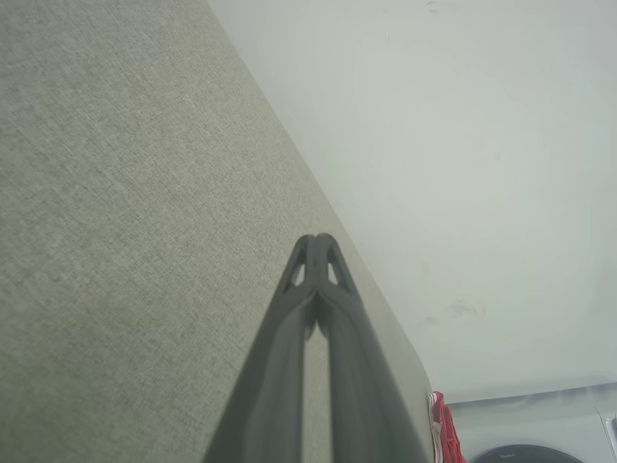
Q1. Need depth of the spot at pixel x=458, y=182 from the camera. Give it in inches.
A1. 25.2 in.

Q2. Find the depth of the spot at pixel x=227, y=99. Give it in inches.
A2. 11.4 in.

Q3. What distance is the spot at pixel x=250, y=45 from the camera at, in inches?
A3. 22.1 in.

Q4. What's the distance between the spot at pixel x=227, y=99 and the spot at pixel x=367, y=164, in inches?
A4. 16.4 in.

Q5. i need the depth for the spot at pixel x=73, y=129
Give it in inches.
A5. 6.4 in.

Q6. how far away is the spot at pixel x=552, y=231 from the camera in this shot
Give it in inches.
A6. 25.9 in.

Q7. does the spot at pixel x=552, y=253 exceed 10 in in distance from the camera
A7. Yes.

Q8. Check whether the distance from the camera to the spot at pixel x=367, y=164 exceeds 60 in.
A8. No.

